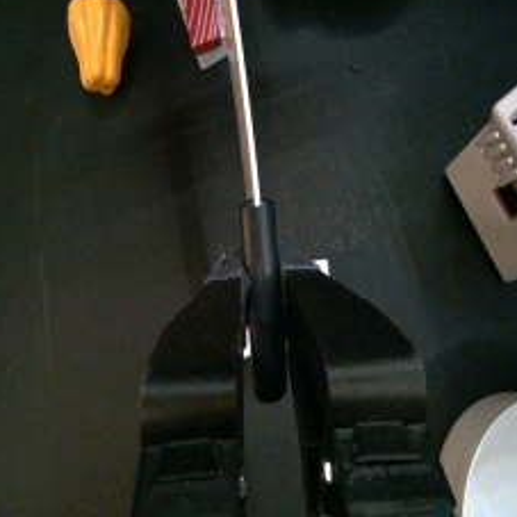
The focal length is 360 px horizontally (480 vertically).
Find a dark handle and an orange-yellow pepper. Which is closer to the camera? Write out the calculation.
Dark handle: pixel (269, 381), depth: about 11.0 cm
Orange-yellow pepper: pixel (99, 23), depth: about 31.0 cm
Comparison: 11.0 < 31.0
Closer: dark handle
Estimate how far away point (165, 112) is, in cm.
33.0
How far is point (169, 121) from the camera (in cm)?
32.7
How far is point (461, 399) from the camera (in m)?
0.251
